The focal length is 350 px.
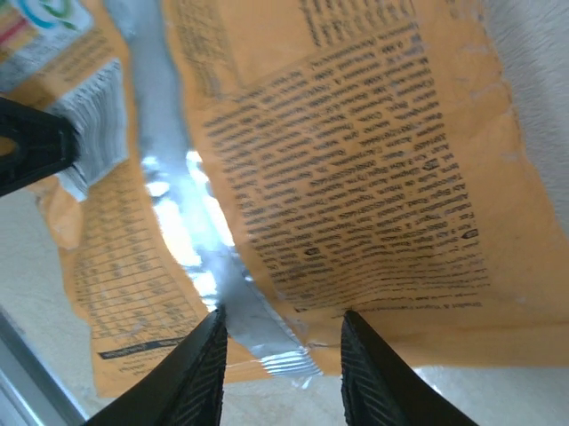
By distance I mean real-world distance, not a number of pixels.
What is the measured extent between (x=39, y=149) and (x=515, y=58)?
5.29 inches

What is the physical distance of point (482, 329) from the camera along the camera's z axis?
9.3 cm

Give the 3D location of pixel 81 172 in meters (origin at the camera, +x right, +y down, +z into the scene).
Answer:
(-0.066, -0.013, 0.114)

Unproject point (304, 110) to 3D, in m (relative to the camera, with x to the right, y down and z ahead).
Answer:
(0.005, -0.022, 0.077)

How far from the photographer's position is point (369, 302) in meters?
0.10

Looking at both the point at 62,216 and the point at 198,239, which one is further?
the point at 62,216

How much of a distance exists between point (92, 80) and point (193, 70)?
0.04 m

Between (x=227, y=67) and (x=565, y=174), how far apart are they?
8.3cm

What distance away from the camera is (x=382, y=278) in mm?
90

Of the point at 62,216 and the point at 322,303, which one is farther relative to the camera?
the point at 62,216

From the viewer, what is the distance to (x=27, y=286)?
0.602 feet

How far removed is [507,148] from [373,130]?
30 mm

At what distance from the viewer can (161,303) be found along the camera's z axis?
0.11 metres

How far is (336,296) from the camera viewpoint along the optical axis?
0.10 meters

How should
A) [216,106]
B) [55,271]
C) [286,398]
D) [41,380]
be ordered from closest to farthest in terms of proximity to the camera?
[216,106]
[286,398]
[55,271]
[41,380]

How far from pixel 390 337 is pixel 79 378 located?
16.9 cm

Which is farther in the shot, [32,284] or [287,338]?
[32,284]

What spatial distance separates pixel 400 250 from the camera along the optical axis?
3.34 inches

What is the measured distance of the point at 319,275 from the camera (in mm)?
91

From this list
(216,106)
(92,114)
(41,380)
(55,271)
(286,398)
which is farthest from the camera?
(41,380)

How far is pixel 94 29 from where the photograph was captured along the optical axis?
98 mm

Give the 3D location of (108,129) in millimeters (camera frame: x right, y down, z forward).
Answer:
(-51, -24, 102)

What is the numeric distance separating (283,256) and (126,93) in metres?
0.06
